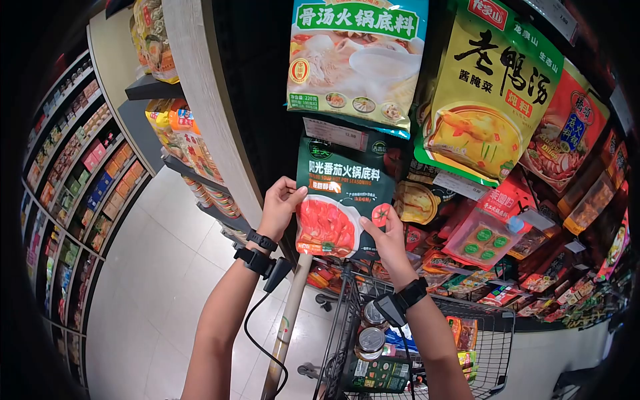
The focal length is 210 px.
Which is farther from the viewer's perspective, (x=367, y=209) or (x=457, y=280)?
(x=457, y=280)

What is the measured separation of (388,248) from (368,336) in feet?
1.302

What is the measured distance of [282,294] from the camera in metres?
1.161

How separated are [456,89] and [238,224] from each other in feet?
2.626

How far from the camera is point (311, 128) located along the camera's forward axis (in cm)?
30.6

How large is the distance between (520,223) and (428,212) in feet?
0.851

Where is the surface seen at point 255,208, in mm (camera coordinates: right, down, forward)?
(-156, 8, 391)

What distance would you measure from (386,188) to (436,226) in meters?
0.342

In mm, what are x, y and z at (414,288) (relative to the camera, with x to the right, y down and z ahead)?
(140, 144, 313)

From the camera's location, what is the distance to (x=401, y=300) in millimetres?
316

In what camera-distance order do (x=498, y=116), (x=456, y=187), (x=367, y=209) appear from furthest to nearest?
(x=367, y=209)
(x=456, y=187)
(x=498, y=116)

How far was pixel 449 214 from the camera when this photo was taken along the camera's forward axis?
495mm

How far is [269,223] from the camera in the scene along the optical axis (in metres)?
0.331

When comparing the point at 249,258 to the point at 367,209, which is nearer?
the point at 249,258

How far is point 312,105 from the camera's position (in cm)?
22.5

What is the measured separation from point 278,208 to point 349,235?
138 mm

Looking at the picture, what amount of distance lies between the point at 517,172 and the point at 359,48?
49.2 cm

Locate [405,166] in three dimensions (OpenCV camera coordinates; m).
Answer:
(0.170, -0.090, 0.456)

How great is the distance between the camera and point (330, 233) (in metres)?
0.381

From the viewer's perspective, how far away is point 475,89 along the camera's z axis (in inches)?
6.78

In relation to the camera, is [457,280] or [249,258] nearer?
[249,258]

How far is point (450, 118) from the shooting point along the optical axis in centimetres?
20.6

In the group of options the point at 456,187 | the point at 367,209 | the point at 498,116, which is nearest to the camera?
the point at 498,116
